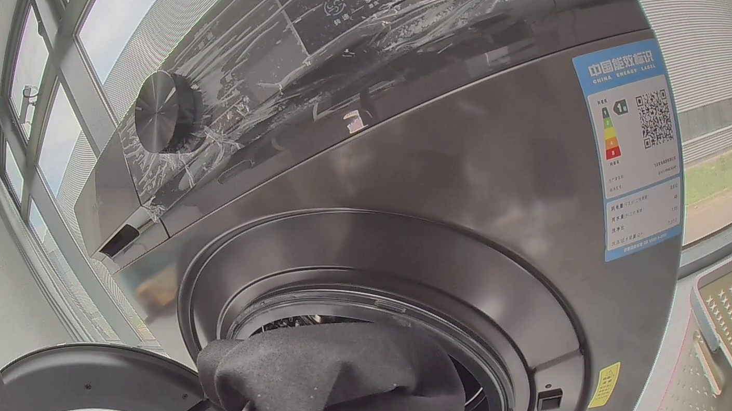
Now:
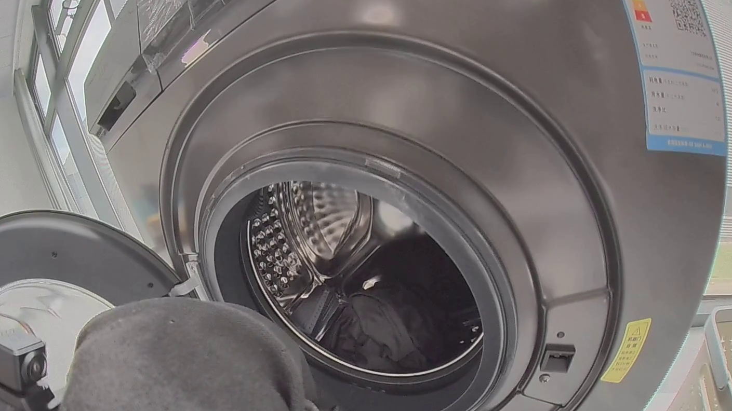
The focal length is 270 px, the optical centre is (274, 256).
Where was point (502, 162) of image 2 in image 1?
[483, 289]
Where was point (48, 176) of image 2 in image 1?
[30, 259]
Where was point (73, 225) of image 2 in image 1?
[101, 356]
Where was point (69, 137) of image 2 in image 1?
[46, 218]
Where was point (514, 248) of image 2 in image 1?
[499, 340]
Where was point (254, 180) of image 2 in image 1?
[272, 314]
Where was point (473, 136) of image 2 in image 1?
[458, 275]
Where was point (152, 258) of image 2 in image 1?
[180, 371]
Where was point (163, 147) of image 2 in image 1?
[175, 280]
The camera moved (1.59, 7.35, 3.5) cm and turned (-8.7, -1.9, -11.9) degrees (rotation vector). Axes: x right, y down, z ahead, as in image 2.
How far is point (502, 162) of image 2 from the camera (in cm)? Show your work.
In image 1: (483, 289)
Lens distortion: too large to triangulate
Estimated depth ≈ 10.6 cm
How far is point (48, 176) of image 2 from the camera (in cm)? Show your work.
In image 1: (30, 259)
Lens distortion: too large to triangulate
Estimated depth ≈ 271.5 cm
